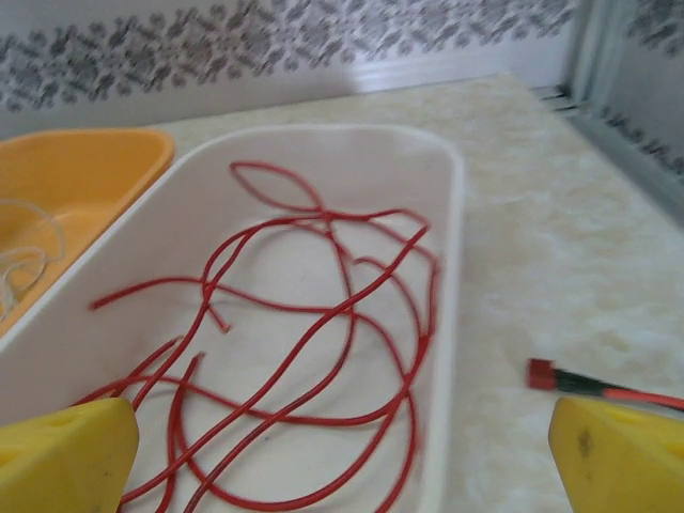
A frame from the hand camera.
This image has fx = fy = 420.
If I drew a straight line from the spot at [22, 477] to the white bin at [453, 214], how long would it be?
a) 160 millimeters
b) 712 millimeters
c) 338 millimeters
a) 160 millimeters

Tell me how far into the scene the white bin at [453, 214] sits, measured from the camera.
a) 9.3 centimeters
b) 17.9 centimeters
b) 17.9 centimeters

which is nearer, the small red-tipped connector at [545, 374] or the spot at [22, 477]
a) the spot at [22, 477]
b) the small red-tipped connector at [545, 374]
a) the spot at [22, 477]

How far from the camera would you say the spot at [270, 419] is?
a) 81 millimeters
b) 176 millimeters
b) 176 millimeters

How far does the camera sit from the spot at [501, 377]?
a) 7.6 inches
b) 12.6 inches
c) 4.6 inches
a) 7.6 inches

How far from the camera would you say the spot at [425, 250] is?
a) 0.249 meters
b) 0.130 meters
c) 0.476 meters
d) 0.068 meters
a) 0.249 meters

